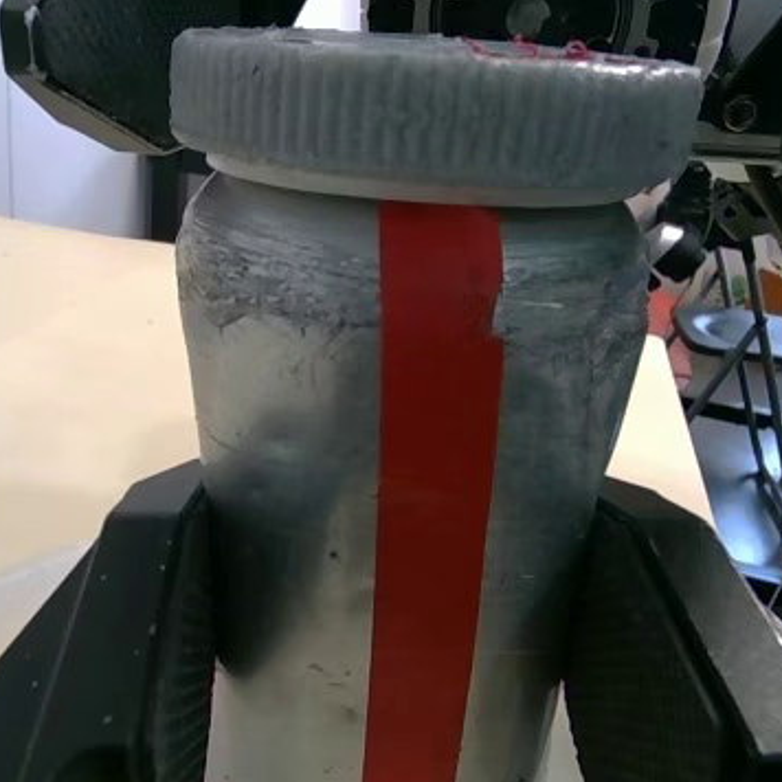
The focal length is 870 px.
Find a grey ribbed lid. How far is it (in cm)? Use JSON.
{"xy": [438, 113], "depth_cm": 6.2}
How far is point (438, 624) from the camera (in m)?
0.08
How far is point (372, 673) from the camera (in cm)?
7.9
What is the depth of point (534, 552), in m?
0.08
